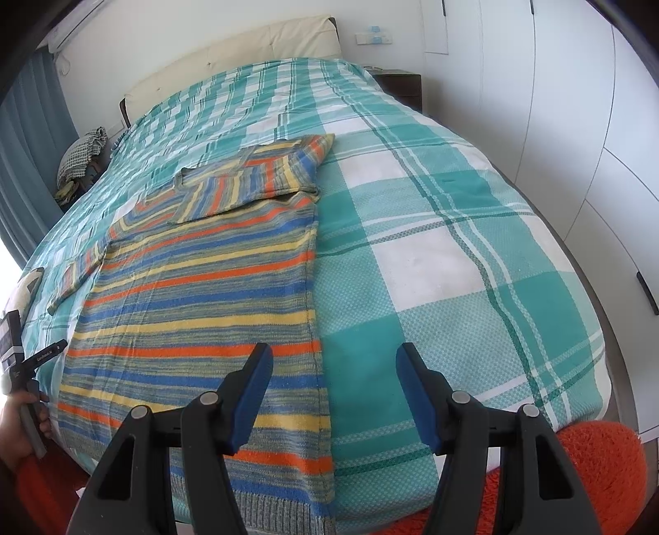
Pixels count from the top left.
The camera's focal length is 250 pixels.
Question: Between the surface at (314,250) and the surface at (305,181), which is further from where the shot was taken?
Answer: The surface at (305,181)

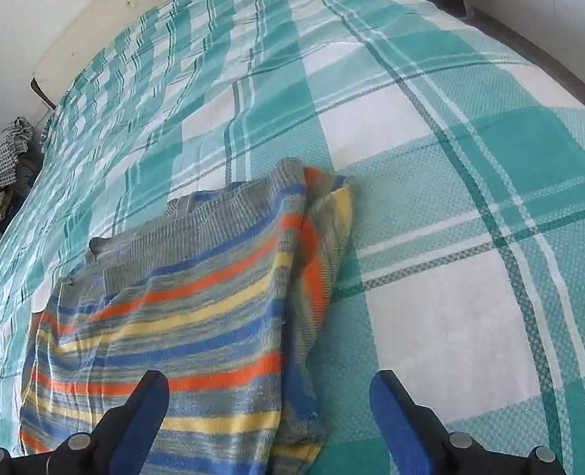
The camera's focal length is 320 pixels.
Question: Between the surface at (55,154) and the surface at (3,387), which is further from where the shot was taken?
Answer: The surface at (55,154)

